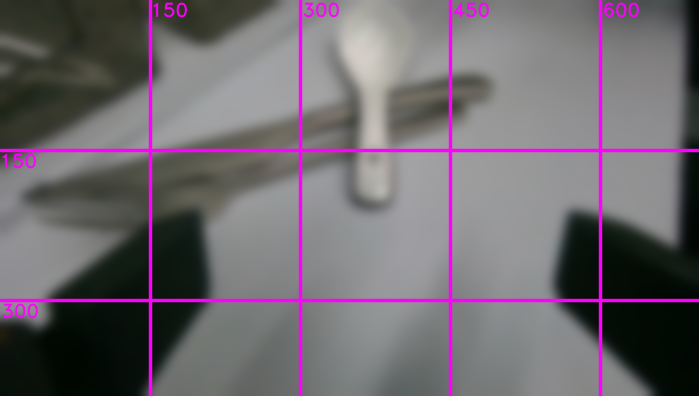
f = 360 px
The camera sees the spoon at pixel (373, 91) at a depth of 18.3 centimeters.
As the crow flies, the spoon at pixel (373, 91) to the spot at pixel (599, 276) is 13.7 centimeters.
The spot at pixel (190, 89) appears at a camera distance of 19.2 centimeters.
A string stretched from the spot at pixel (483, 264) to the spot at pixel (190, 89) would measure 17.1 centimeters.
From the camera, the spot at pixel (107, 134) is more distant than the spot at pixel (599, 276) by 9.8 centimeters.
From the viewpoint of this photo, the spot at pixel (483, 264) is 14.5 centimeters away.
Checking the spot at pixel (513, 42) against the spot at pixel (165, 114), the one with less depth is the spot at pixel (165, 114).
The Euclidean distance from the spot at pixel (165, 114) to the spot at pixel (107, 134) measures 2.7 centimeters.
